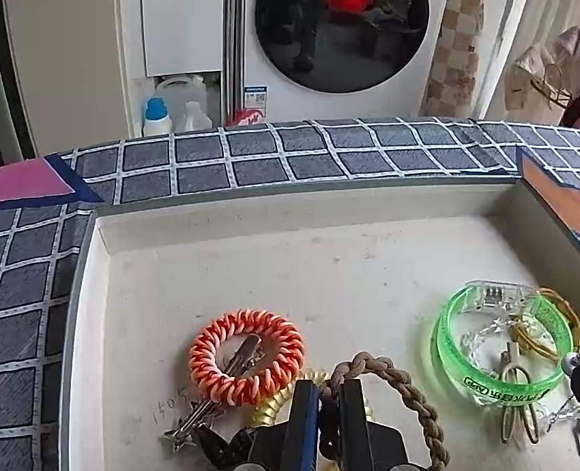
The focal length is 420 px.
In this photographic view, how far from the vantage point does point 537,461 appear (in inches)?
6.02

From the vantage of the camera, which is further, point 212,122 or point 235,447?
point 212,122

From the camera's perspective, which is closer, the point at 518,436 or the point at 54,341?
the point at 518,436

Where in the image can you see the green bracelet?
[503, 343]

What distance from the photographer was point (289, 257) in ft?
0.80

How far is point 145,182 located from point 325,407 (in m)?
0.24

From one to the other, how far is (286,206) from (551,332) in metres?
0.17

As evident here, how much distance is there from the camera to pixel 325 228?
0.866 ft

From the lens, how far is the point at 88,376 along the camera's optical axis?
0.17 m

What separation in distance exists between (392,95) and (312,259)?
1.15 metres

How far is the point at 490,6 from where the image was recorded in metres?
1.18

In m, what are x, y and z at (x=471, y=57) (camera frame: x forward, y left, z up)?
(1.228, -0.586, 0.613)

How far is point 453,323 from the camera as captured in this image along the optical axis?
21.3cm

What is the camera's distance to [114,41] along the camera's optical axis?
764mm

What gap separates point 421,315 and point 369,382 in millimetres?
53

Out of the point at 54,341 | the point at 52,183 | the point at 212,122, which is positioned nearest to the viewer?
the point at 54,341

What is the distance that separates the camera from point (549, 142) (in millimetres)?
400

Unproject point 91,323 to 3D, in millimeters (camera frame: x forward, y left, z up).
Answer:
(191, 100, -41)
